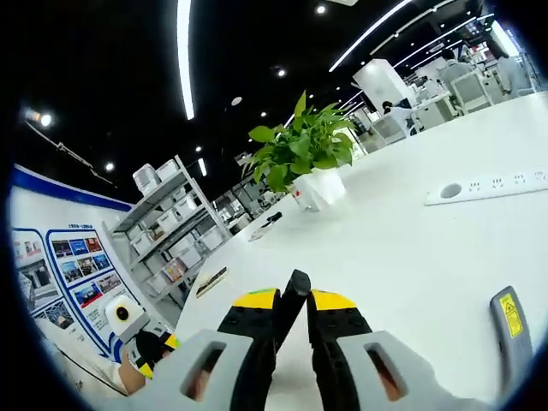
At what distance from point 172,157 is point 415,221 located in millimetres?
4337

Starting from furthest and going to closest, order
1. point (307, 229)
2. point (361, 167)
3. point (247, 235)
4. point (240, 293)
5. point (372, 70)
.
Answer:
point (372, 70), point (247, 235), point (361, 167), point (307, 229), point (240, 293)

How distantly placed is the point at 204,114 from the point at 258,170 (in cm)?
320.3

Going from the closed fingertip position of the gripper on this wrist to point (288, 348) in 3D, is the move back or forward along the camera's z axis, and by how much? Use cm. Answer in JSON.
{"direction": "forward", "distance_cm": 3.3}

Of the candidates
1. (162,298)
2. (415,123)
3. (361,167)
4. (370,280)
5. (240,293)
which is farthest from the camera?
(415,123)

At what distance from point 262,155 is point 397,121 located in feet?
7.996

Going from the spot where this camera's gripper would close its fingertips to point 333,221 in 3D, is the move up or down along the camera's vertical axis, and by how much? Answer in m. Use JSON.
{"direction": "up", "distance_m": 0.028}

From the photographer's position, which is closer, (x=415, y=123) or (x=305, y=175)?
(x=305, y=175)

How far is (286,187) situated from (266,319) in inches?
17.18

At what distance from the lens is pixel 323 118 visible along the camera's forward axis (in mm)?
442

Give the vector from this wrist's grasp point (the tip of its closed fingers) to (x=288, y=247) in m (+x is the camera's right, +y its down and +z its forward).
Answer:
(-0.012, 0.042, 0.347)

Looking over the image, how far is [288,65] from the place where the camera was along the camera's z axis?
9.154 feet

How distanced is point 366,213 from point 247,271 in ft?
1.180

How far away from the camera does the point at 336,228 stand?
1.276 feet

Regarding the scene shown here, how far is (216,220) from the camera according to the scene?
214.2 cm

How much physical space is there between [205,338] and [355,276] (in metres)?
0.203

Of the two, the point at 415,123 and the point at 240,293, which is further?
the point at 415,123

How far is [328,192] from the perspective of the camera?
0.552m

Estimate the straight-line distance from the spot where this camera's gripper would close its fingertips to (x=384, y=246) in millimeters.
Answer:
156

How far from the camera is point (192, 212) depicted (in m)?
2.068

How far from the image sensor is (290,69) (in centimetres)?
299.3

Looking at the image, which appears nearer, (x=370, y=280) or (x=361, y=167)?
(x=370, y=280)

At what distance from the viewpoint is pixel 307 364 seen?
0.417 ft

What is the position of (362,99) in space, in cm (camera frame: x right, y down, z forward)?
(234.6, -354.5, 464.9)

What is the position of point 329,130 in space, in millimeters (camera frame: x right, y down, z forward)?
(116, -232, 480)

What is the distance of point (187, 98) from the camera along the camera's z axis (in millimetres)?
1824

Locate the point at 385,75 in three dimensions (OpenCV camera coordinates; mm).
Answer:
(2688, -3758, 3441)
